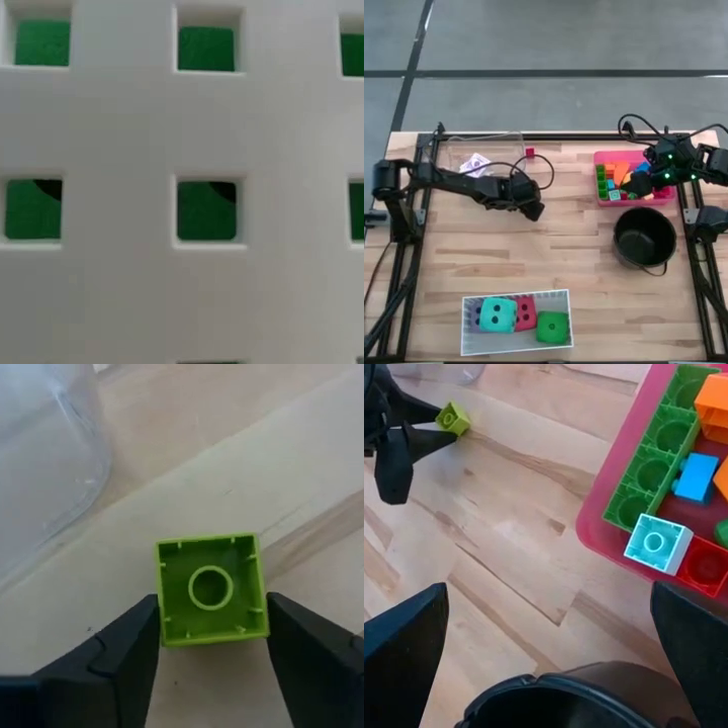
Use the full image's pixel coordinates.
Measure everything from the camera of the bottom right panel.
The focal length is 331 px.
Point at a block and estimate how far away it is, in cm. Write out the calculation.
Location: (453, 418)
Edges: (442, 409), (465, 432)
Size in the image = √((465 - 442)² + (432 - 409)²) = 33 px
Physical size ≈ 3.8 cm
Distance from the camera = focal length × physical size / size in the image = 331 × 3.8 / 33 = 38.1 cm
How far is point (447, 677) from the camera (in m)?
0.39
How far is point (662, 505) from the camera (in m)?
0.27
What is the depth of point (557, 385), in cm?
34.3
